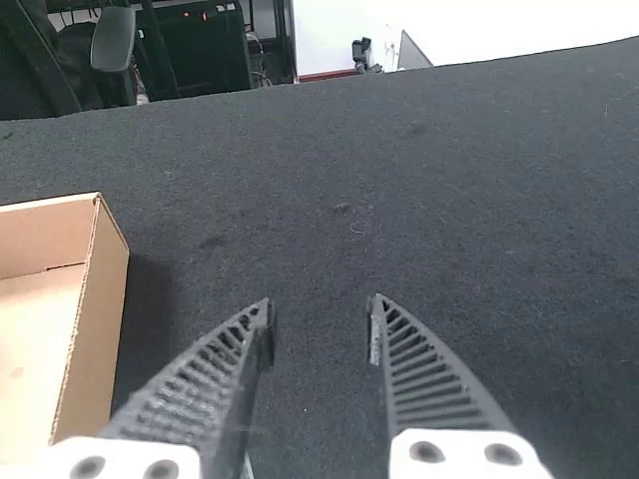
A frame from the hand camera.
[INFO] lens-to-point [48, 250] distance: 13.2 inches
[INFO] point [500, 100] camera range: 18.5 inches
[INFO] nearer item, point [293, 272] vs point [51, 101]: Point [293, 272]
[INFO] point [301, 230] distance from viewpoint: 14.4 inches
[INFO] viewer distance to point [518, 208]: 14.5 inches
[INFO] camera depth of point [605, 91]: 18.5 inches
